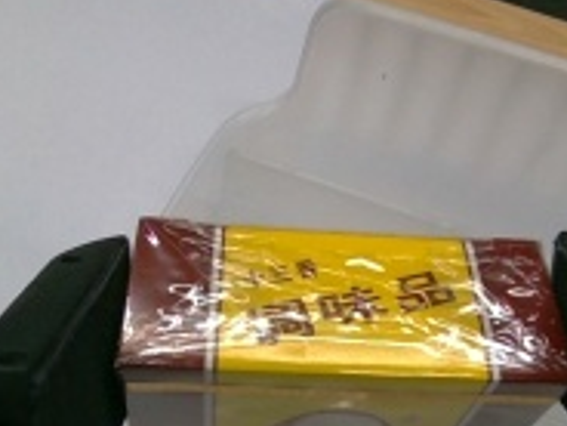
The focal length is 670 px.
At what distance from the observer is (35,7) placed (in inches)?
12.55

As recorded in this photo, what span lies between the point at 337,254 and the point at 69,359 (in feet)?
0.118

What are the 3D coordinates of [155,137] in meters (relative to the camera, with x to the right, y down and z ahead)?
(-0.052, -0.031, 0.277)

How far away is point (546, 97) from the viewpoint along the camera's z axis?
0.627 feet

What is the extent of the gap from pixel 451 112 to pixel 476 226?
0.046 m

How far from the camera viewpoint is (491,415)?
0.283 feet

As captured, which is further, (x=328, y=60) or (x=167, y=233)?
(x=328, y=60)

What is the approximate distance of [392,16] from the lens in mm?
190

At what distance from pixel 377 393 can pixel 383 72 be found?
0.137 meters

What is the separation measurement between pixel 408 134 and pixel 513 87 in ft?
0.114

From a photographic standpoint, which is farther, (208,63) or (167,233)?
(208,63)

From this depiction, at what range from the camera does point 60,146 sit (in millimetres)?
268

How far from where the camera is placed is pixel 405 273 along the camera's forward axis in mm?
87

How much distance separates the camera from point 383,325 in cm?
8.2

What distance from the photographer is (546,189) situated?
0.210 metres

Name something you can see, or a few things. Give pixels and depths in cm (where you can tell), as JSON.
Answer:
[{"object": "yellow-and-maroon box", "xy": [343, 325], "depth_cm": 8.1}, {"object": "clear plastic container", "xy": [494, 125]}]

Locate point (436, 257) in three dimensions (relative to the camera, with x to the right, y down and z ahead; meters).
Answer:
(0.021, 0.006, 0.090)

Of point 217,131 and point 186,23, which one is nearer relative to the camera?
point 217,131
